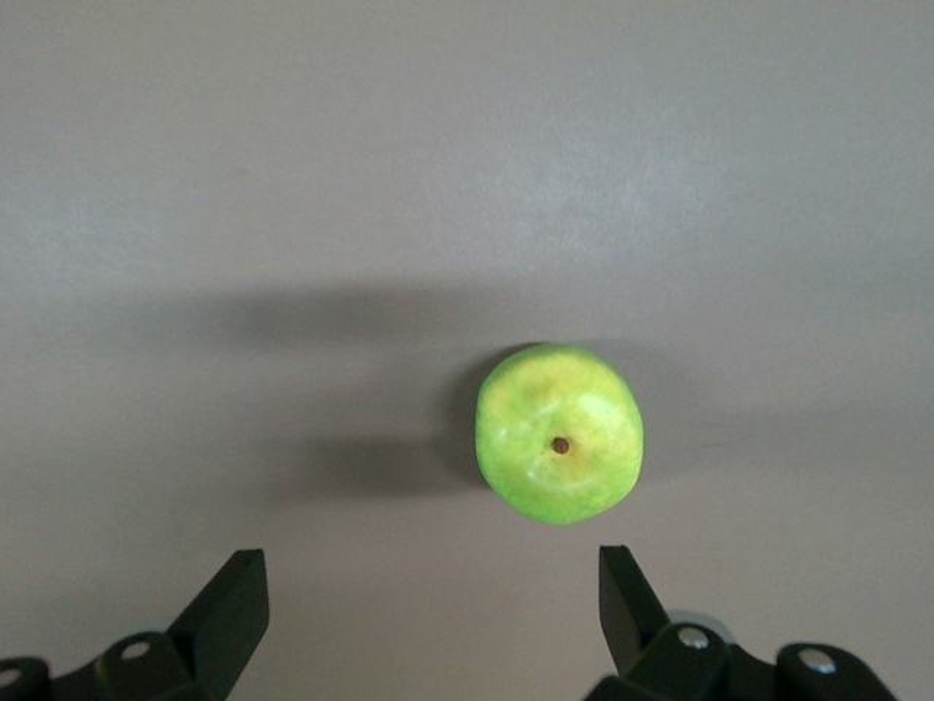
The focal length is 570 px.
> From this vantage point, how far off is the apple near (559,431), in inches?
Roughly 9.3 inches.
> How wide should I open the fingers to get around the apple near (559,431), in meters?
Looks like 0.072 meters.
